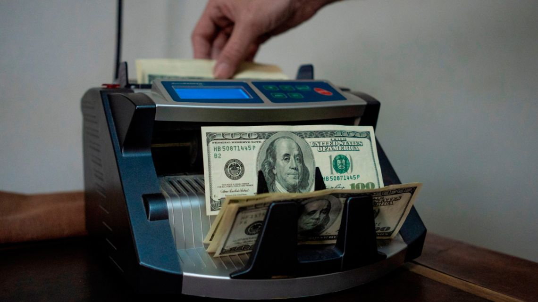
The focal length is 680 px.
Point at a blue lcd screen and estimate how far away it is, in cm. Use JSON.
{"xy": [211, 92], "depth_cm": 58.7}
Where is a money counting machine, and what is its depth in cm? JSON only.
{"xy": [172, 190], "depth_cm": 54.7}
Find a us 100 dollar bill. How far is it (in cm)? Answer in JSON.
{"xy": [309, 216], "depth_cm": 52.5}
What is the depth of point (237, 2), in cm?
79.2
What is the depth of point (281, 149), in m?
0.562
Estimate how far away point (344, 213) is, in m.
0.524
